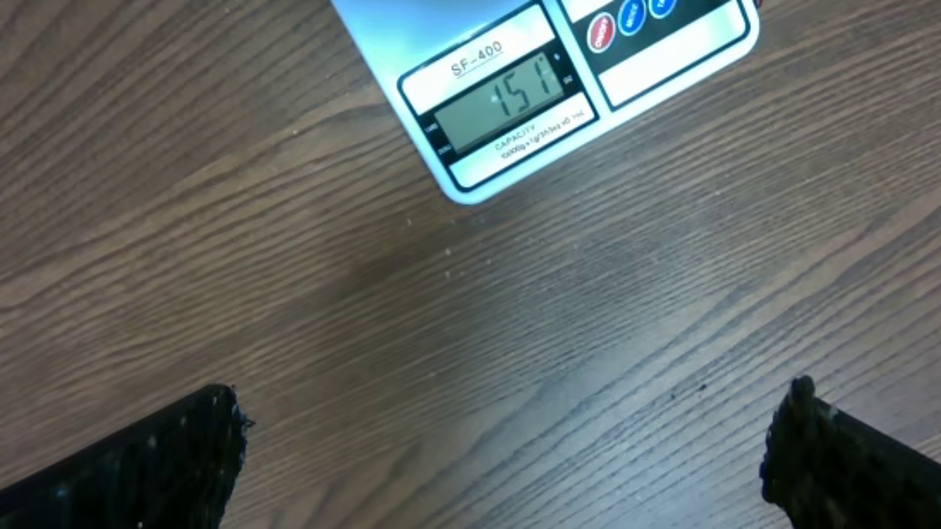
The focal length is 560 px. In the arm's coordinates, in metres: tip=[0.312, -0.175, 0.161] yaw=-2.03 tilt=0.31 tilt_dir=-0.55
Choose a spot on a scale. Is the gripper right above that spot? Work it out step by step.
Scale: at (564, 66)
Going straight down, the gripper lands at: (504, 240)
Error right in the image ≈ 0.024 m
Error up in the image ≈ 0.078 m
Image right, in the arm's axes = (cos(yaw), sin(yaw)) = (cos(-2.03), sin(-2.03)) = (-0.443, -0.896)
Image up, in the arm's axes = (-sin(yaw), cos(yaw)) = (0.896, -0.443)
Move = error right · image right + error up · image up = 0.024 · (-0.443, -0.896) + 0.078 · (0.896, -0.443) = (0.059, -0.056) m
New position = tip + move = (0.312, -0.175) + (0.059, -0.056) = (0.371, -0.231) m
Distance to move = √(0.059² + (-0.056)²) = 0.081 m
Lined up (within 0.02 m)? 0.081 ≥ 0.02, so no
